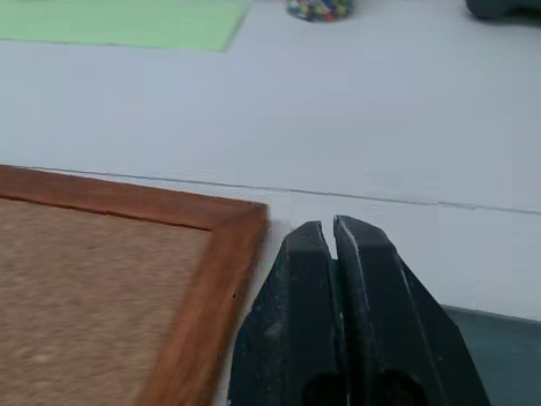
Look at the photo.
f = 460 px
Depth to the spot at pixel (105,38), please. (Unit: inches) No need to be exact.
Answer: approximately 14in
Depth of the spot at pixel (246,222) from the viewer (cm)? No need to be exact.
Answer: approximately 19cm
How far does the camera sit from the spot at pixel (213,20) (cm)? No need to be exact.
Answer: approximately 39cm
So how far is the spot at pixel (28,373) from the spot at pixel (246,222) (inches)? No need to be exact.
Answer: approximately 4in
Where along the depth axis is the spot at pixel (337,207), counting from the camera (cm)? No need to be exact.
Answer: approximately 22cm
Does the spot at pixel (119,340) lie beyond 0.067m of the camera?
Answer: yes
